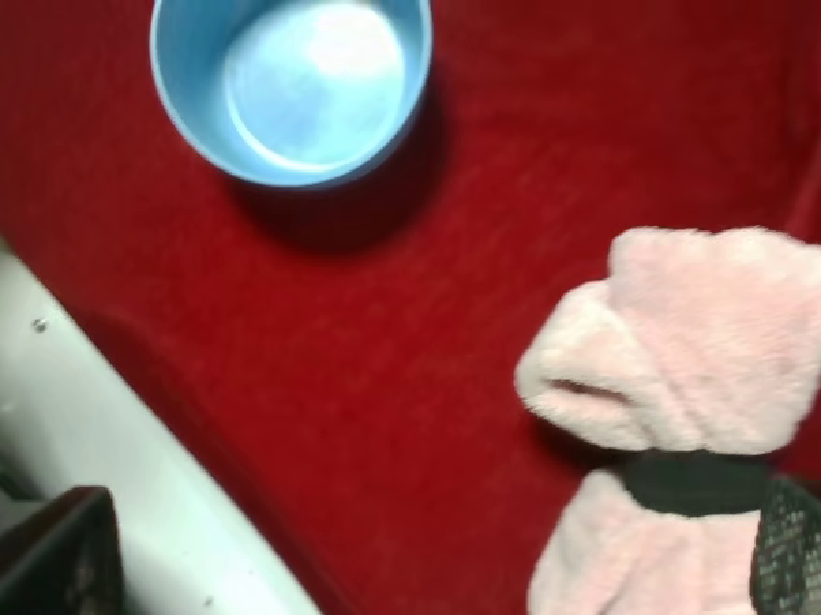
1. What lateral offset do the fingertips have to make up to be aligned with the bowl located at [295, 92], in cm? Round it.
Just about 5 cm left.
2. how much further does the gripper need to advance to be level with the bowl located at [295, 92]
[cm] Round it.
Something like 30 cm.
